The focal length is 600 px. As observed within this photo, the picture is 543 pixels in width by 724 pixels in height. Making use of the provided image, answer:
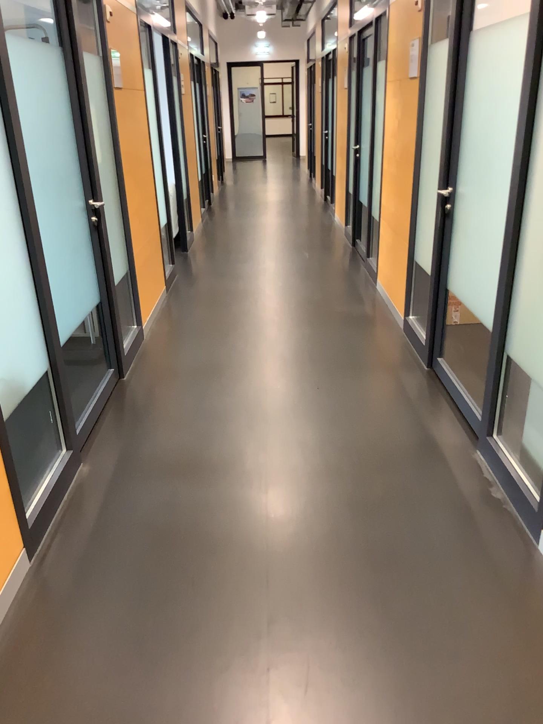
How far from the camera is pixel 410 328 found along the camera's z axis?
4020mm

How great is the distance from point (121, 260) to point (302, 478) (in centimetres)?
187

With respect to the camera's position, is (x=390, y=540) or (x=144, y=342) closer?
(x=390, y=540)

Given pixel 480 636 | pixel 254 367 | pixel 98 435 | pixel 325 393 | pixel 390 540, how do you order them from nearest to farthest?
pixel 480 636 → pixel 390 540 → pixel 98 435 → pixel 325 393 → pixel 254 367

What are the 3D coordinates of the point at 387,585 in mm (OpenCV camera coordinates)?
(384, 759, 1968)

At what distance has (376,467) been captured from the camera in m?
2.62

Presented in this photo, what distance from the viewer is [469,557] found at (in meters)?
2.08

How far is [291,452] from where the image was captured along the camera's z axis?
275 centimetres

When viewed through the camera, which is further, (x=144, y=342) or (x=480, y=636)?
(x=144, y=342)

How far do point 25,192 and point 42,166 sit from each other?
328 millimetres

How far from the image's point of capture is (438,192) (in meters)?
3.59

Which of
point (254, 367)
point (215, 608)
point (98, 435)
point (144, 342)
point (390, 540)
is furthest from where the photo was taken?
point (144, 342)

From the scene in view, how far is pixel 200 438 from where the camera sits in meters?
2.88

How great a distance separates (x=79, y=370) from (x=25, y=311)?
3.50 ft

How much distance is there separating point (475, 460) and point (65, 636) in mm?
1755

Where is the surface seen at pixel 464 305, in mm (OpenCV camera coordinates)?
(1378, -346, 4273)

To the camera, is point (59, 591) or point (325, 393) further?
point (325, 393)

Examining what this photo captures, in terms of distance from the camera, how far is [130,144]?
12.7 feet

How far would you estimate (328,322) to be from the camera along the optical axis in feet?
14.2

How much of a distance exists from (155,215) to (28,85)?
8.27 feet

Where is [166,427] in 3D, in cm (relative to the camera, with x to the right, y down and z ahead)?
(-52, 36, 300)

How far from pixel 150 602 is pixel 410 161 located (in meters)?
2.96

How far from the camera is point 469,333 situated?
400 centimetres
